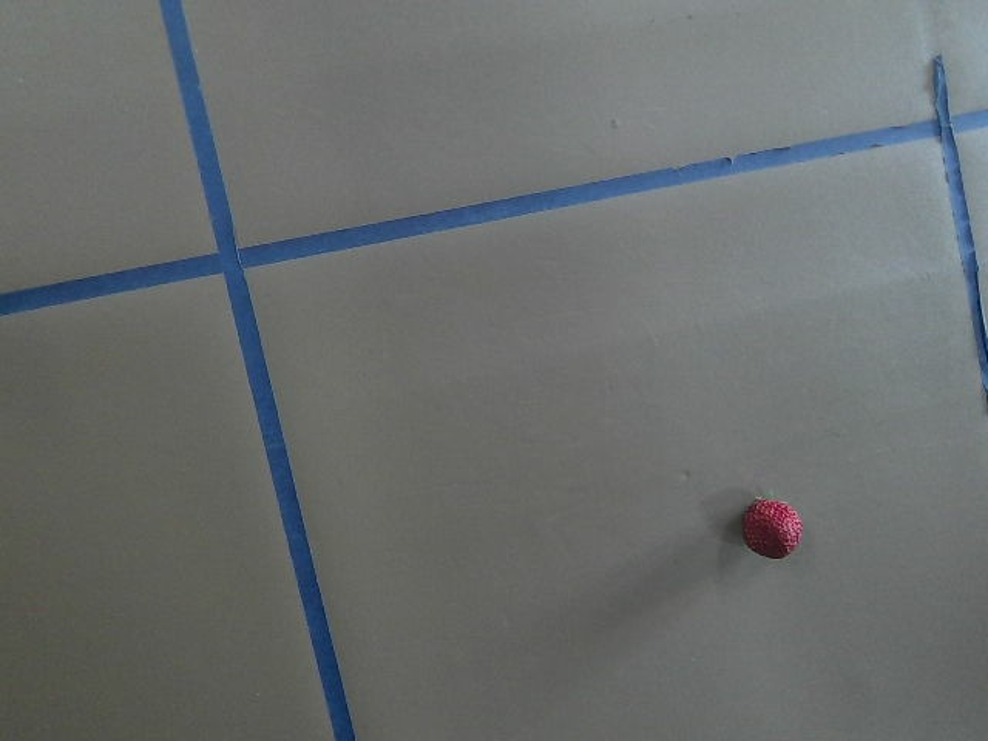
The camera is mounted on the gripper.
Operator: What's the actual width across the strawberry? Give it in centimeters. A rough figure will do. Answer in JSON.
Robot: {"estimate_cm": 3}
